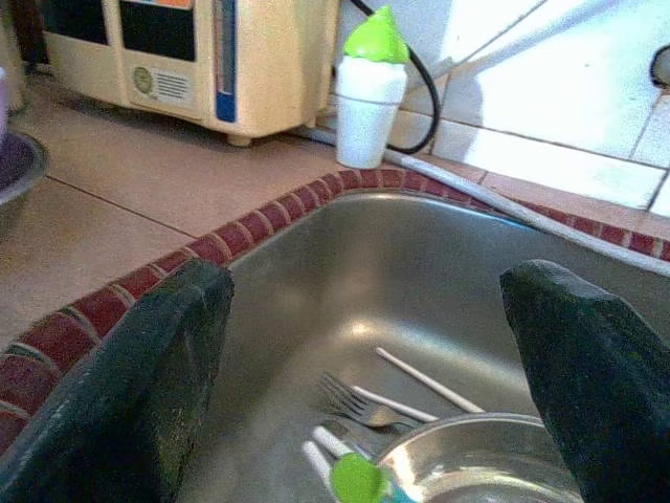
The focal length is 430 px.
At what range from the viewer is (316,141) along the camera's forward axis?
1.300ft

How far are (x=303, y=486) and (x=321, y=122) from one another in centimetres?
32.2

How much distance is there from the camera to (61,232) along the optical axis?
0.658 feet

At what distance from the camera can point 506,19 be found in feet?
1.141

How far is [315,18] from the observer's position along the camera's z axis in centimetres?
33.3

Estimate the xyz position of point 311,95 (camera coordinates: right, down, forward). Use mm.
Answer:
(-19, -129, 366)

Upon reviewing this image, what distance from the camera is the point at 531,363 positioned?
0.088 meters

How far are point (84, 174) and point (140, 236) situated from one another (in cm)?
8.8

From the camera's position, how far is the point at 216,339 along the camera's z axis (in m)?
0.087

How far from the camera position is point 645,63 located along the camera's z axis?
12.67 inches

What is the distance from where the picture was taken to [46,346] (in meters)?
0.141

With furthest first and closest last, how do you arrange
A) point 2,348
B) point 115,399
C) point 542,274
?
1. point 2,348
2. point 542,274
3. point 115,399

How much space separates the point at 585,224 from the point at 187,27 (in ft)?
1.046

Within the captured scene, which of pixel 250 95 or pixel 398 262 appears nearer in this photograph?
pixel 250 95

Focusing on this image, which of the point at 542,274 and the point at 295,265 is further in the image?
the point at 295,265

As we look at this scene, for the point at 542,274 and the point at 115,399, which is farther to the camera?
the point at 542,274

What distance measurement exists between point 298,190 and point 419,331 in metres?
0.167

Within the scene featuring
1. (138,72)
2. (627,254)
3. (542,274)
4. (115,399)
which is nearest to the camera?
(115,399)

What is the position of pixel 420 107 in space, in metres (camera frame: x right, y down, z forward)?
(0.082, -0.129, 0.394)

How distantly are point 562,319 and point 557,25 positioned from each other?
35.0cm

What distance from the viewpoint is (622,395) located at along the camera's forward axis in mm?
62

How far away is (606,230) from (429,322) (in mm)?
151

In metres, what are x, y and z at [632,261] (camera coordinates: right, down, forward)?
(0.202, 0.011, 0.282)
